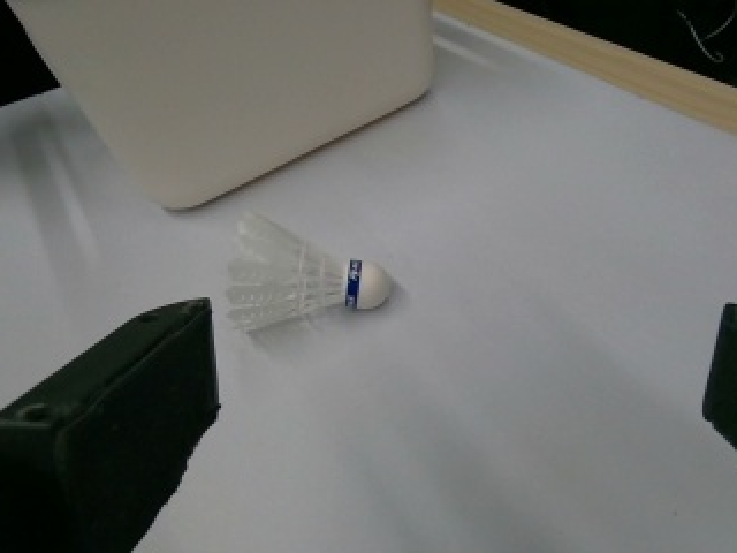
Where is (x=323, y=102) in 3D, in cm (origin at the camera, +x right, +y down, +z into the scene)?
(-3.0, -12.0, 34.9)

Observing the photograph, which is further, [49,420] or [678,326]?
[678,326]

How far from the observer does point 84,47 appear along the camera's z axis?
0.853 ft

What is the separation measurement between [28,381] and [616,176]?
14.44 inches

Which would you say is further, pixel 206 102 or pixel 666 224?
pixel 206 102

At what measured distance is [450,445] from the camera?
21.8cm

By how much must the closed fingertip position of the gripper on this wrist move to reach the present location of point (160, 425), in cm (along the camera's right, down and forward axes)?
(-4.8, 1.5, -3.6)

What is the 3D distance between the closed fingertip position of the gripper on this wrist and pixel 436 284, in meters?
0.170

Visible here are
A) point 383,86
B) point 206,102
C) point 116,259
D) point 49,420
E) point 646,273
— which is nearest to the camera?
point 49,420

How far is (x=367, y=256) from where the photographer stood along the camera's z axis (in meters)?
0.302

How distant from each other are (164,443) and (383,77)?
0.336 m

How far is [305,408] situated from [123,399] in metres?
0.184

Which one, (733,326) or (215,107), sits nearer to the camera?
(733,326)

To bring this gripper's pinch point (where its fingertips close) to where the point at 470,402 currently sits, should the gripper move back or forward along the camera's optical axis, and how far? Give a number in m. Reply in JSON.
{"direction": "forward", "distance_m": 0.119}

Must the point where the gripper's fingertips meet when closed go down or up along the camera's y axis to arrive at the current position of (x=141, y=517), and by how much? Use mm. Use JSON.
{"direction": "down", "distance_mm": 27}

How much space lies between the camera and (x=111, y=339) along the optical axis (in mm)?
77

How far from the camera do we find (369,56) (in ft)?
1.137

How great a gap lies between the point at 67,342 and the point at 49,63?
0.150 metres

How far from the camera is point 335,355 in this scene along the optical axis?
0.260 metres

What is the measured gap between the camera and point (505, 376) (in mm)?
235

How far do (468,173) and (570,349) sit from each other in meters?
0.148

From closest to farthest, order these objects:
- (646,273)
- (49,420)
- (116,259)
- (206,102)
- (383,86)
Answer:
(49,420)
(646,273)
(206,102)
(116,259)
(383,86)

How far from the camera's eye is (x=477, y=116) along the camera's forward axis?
382 mm

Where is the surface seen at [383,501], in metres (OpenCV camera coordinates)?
(0.007, 0.094, 0.208)

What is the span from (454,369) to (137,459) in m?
0.189

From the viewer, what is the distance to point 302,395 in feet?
0.816

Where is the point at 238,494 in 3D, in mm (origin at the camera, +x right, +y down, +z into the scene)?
(-56, 95, 223)
